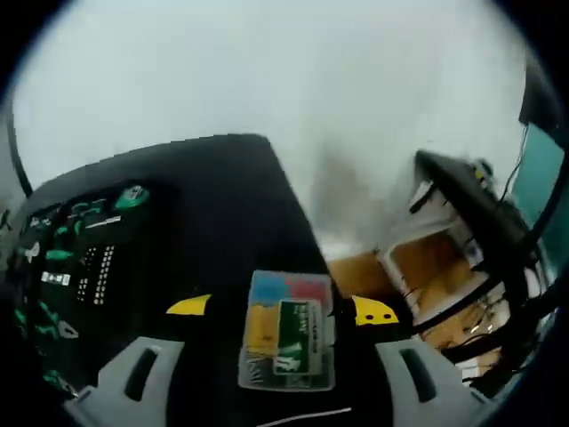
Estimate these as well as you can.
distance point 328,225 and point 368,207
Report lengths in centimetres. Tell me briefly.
The distance from point 328,225 to point 368,207 is 21.1 cm.
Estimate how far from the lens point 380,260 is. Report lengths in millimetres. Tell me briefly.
The estimated depth of point 380,260 from the camera is 1068 mm.
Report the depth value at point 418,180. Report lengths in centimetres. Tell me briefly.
The camera is separated from point 418,180 by 72.5 cm.
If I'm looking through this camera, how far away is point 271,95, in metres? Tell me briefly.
The camera is separated from point 271,95 by 0.430 m.
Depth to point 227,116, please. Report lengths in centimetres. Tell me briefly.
Measured from the camera, point 227,116 is 44.5 cm away.
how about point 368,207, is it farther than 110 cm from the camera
no
